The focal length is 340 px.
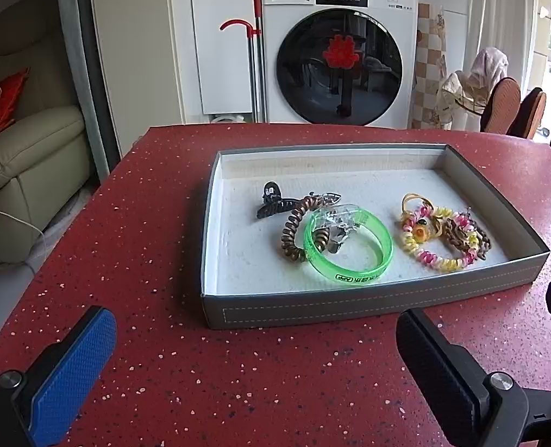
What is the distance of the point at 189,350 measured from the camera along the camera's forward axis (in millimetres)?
209

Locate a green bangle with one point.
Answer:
[352,246]

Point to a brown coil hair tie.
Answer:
(298,232)

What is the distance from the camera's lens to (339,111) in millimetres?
1268

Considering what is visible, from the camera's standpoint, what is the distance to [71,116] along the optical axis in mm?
953

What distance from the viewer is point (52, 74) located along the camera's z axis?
101.4 cm

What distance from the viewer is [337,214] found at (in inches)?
11.28

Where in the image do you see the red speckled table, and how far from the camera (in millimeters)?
(230, 427), 166 millimeters

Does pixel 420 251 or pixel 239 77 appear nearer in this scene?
pixel 420 251

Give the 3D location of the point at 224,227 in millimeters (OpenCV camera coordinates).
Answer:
(-47, 4, 309)

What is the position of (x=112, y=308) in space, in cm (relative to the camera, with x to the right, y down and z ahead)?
(-12.7, 6.9, 23.6)

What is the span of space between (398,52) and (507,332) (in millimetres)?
1207

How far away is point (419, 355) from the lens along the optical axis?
0.303ft

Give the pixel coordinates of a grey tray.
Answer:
(371,308)

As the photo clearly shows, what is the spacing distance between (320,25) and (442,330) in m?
1.165

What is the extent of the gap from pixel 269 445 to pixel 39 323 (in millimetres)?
203

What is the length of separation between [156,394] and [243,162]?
0.261 meters

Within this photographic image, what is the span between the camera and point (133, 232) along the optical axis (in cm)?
31.3

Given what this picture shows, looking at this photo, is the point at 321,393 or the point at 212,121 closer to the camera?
the point at 321,393

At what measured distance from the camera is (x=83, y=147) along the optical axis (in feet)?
3.491

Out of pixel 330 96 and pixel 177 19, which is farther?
pixel 330 96
